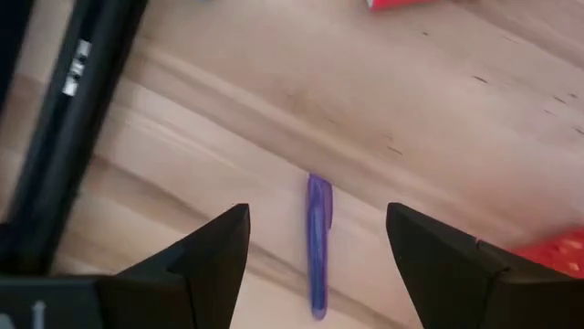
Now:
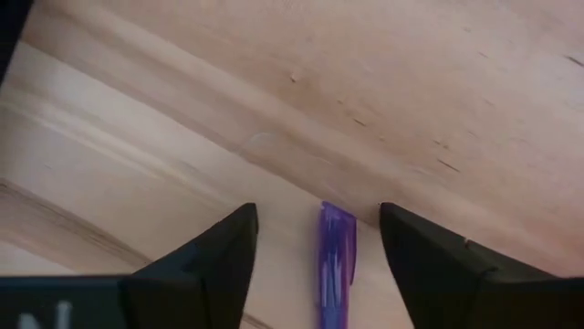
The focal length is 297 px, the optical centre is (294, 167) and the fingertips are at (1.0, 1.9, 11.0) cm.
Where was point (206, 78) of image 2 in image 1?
[235, 96]
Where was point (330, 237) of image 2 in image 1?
[314, 198]
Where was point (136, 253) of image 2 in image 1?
[195, 209]
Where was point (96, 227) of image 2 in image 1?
[165, 190]
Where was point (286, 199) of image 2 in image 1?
[285, 172]
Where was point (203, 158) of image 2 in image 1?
[233, 146]
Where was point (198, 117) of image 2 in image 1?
[229, 120]
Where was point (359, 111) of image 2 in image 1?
[333, 114]
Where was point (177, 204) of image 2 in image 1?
[218, 175]
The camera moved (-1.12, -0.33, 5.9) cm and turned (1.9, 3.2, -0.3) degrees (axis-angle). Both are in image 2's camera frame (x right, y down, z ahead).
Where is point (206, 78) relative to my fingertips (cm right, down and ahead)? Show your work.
Match in image 1: (235, 96)
Lens distortion: small
With the camera's turn undone = (235, 96) rotated by (-1.9, -3.2, 0.3) degrees = (218, 105)
Shift in y = 105 − 78 = 27 px
Pixels from centre = 105 − 167 = -62 px
Depth = (focal length × move down − pixels from centre × move ahead) ÷ shift = (297 × (-0.33) − (-62) × 5.9) ÷ 27 = (-98.01 − (-365.8)) ÷ 27 = 267.79 ÷ 27 = 9.9 cm
Right of the camera = (x − centre x) × depth ÷ focal length = (206 − 294) × 9.9 ÷ 297 = -2.9 cm
Down from the camera = (y − centre y) × depth ÷ focal length = (78 − 167) × 9.9 ÷ 297 = -3.0 cm
Offset = (right, down, depth) − fingertips = (-2.9, -3.0, 9.9) − (1.0, 1.9, 11.0) = (-3.9, -4.9, -1.1) cm
Would closing now pinch that exact spot? no
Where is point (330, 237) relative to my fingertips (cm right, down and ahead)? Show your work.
Match in image 1: (314, 198)
Lens distortion: small
With the camera's turn undone = (314, 198) rotated by (-1.9, -3.2, 0.3) degrees = (297, 208)
Shift in x = 297 − 330 = -33 px
Pixels from centre = 297 − 294 = 3 px
Depth = (focal length × move right − pixels from centre × move ahead) ÷ shift = (297 × (-1.12) − 3 × 5.9) ÷ (-33) = (-332.64 − 17.7) ÷ (-33) = -350.34 ÷ (-33) = 10.6 cm
Right of the camera = (x − centre x) × depth ÷ focal length = (330 − 294) × 10.6 ÷ 297 = 1.3 cm
Down from the camera = (y − centre y) × depth ÷ focal length = (237 − 167) × 10.6 ÷ 297 = 2.5 cm
Offset = (right, down, depth) − fingertips = (1.3, 2.5, 10.6) − (1.0, 1.9, 11.0) = (0.3, 0.6, -0.4) cm
Would closing now pinch that exact spot? yes
